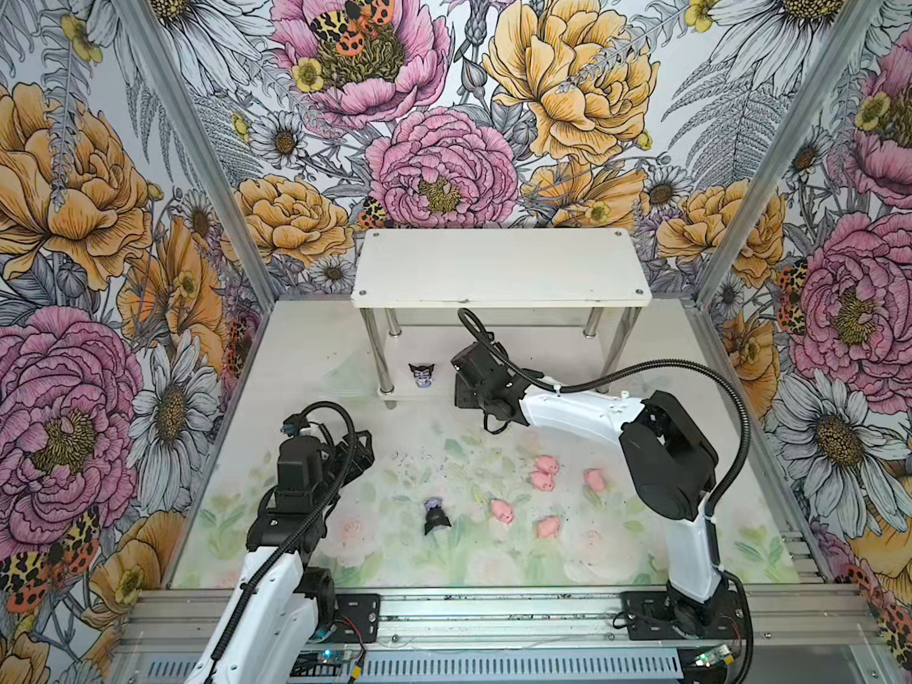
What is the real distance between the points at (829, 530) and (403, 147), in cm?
112.0
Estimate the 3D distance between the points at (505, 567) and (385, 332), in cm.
55.2
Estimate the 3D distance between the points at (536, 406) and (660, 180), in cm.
66.6
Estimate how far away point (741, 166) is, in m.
0.995
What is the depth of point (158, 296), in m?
0.817
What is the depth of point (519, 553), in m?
0.828
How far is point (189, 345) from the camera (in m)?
0.913
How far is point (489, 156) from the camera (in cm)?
97.1
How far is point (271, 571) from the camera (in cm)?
53.7
